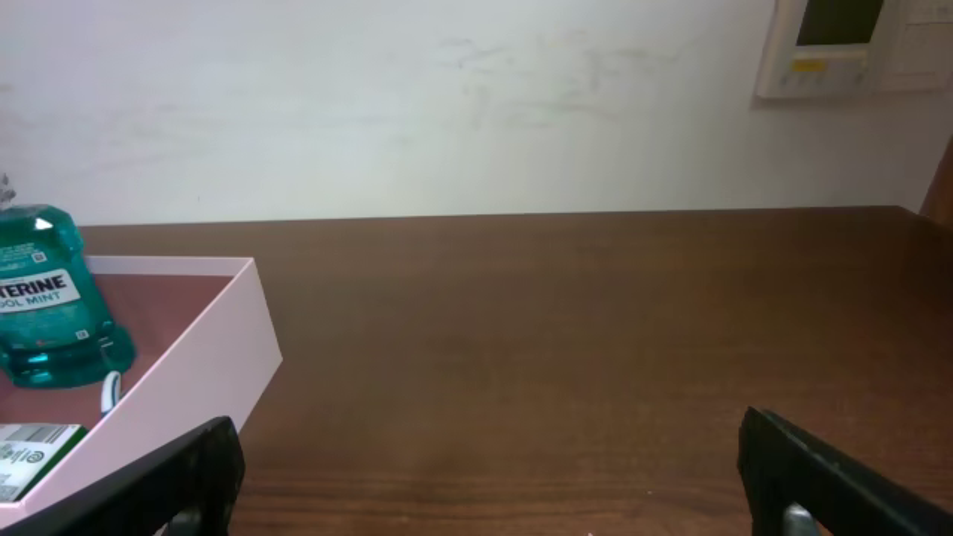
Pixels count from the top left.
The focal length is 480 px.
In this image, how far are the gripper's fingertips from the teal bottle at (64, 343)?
Around 38.4 centimeters, I'd say.
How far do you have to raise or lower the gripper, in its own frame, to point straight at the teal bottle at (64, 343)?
Move 12.1 centimeters down.
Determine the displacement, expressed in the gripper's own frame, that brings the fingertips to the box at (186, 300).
Shift 21.5 centimeters to the left, 10.1 centimeters down and 24.3 centimeters forward.
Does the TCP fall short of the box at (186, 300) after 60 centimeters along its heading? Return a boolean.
False
